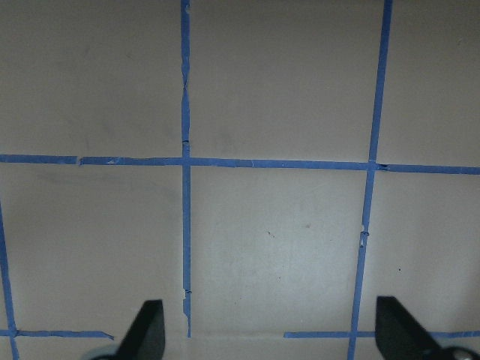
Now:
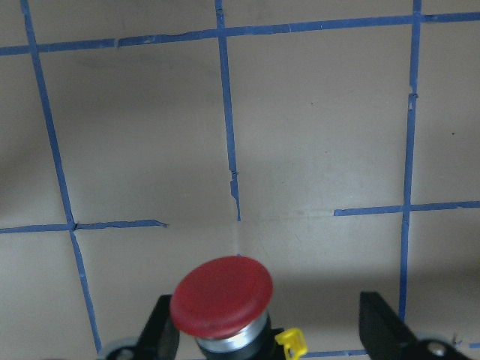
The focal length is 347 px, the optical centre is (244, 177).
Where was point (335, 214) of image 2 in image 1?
[285, 337]
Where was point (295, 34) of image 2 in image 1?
[258, 170]
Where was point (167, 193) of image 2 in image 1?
[117, 306]
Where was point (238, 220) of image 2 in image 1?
[188, 337]
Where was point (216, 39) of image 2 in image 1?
[180, 166]
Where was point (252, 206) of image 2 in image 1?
[203, 324]
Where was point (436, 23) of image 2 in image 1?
[389, 172]
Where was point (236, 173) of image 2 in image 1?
[190, 292]
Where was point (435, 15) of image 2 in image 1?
[389, 165]
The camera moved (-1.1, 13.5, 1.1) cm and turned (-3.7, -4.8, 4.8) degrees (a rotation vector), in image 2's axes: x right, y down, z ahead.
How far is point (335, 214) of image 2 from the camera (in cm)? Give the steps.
Same point in image 1: (285, 337)
Lens distortion: small
With the camera's turn undone = (285, 337) rotated by (3.7, 4.8, -4.8) degrees = (326, 308)
Disparity in y = 308 - 214 = 94 px
Pixels from centre = 308 - 177 = 131 px
Depth = (focal length * move down - pixels from centre * move ahead) / disparity = (347 * 13.5 - 131 * 1.1) / 94 = (4684.5 - 144.1) / 94 = 4540.4 / 94 = 48.3 cm
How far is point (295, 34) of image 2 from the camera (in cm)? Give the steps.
Same point in image 1: (258, 170)
Lens distortion: small
With the camera's turn undone = (258, 170) rotated by (3.7, 4.8, -4.8) degrees = (286, 145)
Disparity in y = 145 - 34 = 111 px
Pixels from centre = 145 - 177 = -32 px
Depth = (focal length * move down - pixels from centre * move ahead) / disparity = (347 * 13.5 - (-32) * 1.1) / 111 = (4684.5 - (-35.2)) / 111 = 4719.7 / 111 = 42.5 cm
